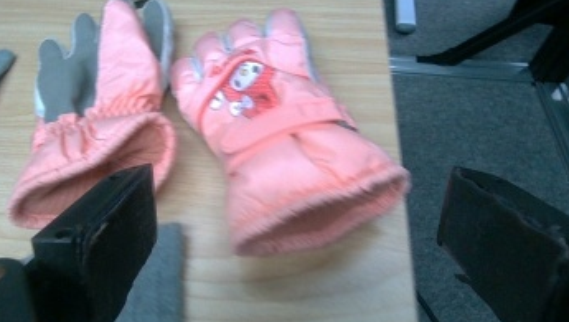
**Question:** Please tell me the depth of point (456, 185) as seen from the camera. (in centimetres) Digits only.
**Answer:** 9.0

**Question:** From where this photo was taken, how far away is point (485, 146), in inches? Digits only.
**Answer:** 41.0

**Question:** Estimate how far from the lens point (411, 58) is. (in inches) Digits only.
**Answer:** 49.6

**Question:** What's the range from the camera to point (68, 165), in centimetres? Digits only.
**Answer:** 18.2

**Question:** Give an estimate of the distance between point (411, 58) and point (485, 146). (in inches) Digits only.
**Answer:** 15.8

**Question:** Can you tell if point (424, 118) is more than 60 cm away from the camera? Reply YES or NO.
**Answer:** YES

